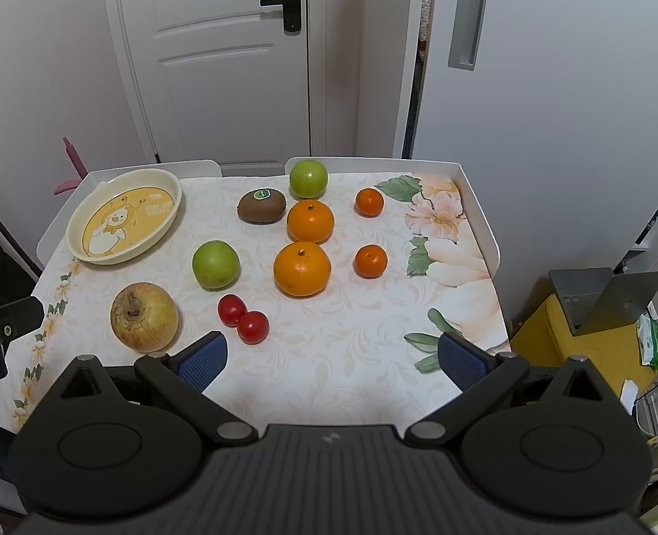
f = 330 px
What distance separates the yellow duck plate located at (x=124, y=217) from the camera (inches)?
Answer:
17.4 in
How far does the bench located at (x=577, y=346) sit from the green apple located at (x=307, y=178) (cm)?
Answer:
77.2 cm
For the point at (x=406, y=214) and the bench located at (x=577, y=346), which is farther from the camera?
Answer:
The bench located at (x=577, y=346)
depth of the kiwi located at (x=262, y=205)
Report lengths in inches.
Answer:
16.4 in
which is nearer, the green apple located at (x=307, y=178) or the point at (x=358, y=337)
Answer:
The point at (x=358, y=337)
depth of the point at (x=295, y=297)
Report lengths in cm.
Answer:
36.4 cm
